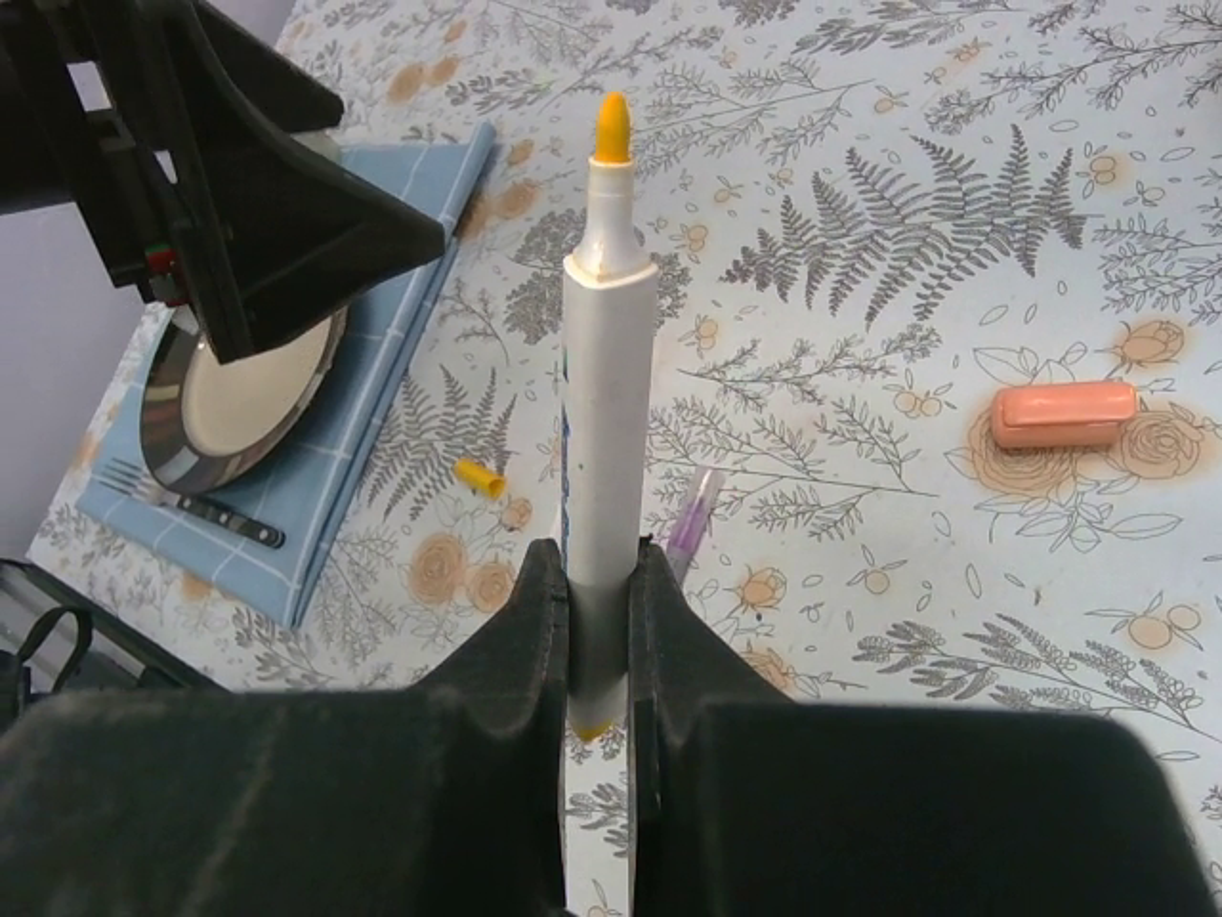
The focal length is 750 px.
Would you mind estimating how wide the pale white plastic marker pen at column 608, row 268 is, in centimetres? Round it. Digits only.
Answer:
1
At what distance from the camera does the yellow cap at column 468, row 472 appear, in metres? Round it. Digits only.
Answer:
0.41
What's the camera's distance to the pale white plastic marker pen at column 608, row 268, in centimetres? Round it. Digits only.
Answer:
9
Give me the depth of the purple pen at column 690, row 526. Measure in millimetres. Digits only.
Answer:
333
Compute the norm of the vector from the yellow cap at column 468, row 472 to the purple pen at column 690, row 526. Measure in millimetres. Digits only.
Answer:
140
